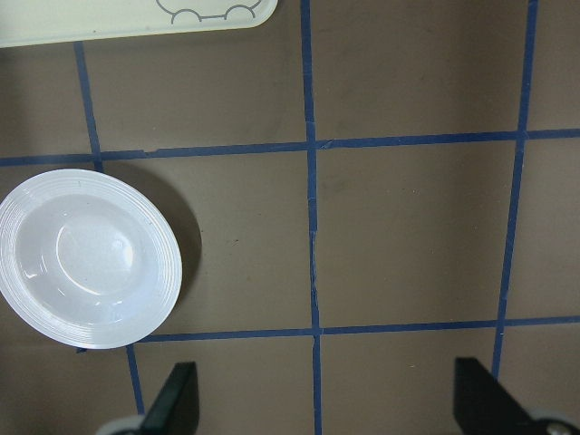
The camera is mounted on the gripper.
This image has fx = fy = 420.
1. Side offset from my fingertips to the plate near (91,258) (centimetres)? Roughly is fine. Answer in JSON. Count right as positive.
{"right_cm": -25}
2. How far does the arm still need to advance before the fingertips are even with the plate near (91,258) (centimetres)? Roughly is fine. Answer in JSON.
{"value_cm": 35}
